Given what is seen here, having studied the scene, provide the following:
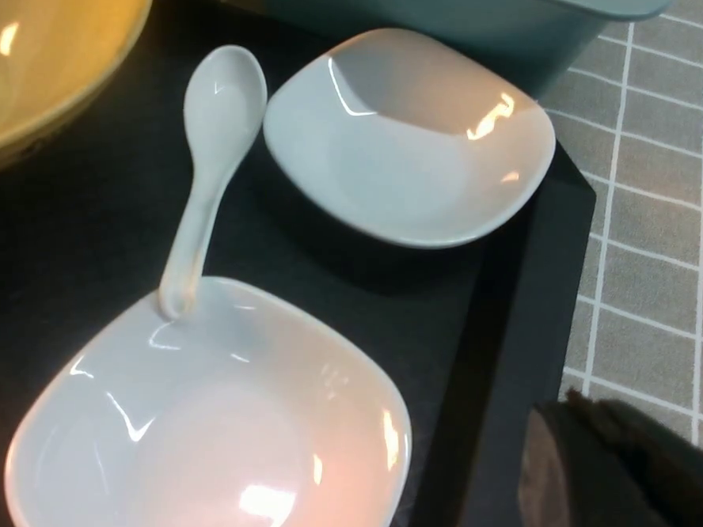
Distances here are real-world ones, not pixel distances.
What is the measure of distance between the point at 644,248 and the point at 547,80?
10.0 centimetres

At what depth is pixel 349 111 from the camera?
0.367 m

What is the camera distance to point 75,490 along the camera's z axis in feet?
0.782

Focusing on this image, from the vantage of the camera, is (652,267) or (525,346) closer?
(525,346)

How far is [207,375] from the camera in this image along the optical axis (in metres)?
0.275

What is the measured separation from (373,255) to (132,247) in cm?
10.8

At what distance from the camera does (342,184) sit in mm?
344

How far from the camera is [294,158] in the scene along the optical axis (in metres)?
0.330

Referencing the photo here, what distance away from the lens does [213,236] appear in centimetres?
32.5

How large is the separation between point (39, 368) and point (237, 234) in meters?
0.102

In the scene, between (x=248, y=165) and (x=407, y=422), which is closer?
(x=407, y=422)

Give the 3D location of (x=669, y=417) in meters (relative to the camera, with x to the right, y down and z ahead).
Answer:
(0.132, 0.064, 0.306)

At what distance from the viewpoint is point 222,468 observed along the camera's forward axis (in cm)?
26.1

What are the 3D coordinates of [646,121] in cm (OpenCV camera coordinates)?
(16.2, -7.8, 40.5)

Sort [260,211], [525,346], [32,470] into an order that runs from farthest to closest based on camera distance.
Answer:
[260,211] → [525,346] → [32,470]

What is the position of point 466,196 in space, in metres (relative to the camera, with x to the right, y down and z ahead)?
(0.055, -0.032, 0.344)

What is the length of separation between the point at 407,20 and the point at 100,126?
6.48 inches

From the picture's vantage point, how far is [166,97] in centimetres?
37.1

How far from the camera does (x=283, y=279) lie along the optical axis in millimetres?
316

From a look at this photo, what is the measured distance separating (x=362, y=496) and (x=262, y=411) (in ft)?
0.171

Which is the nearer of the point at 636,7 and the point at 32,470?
the point at 32,470

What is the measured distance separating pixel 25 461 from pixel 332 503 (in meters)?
0.104

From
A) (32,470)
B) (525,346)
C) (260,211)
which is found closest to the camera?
(32,470)
